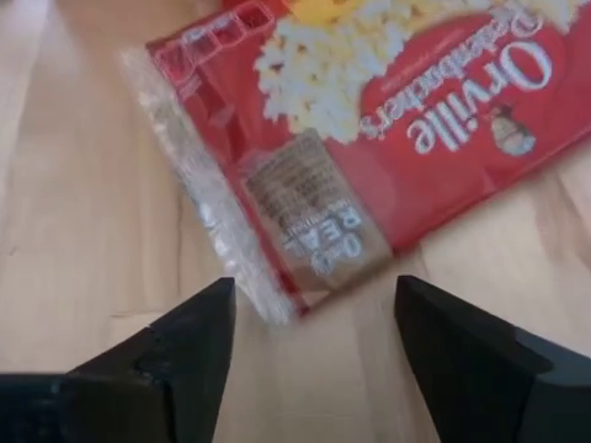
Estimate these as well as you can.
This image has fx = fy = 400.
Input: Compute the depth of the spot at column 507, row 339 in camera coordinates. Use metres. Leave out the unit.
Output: 0.070
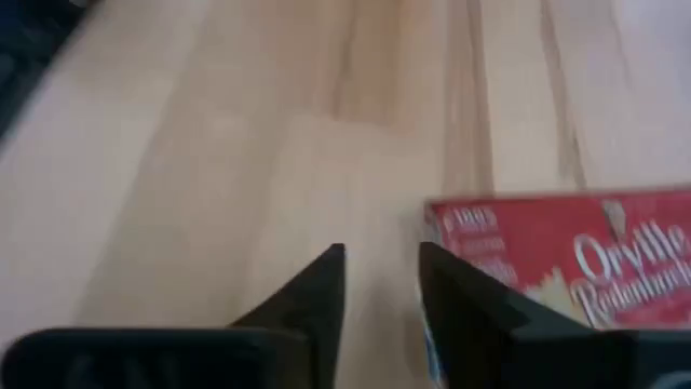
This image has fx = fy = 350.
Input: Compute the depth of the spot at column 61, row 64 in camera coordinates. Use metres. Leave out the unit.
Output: 0.137
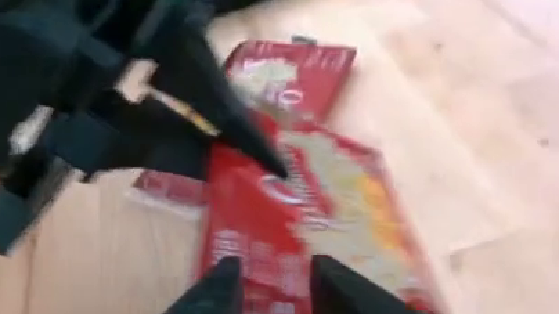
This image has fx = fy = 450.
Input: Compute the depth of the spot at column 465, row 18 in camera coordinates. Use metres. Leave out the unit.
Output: 0.368
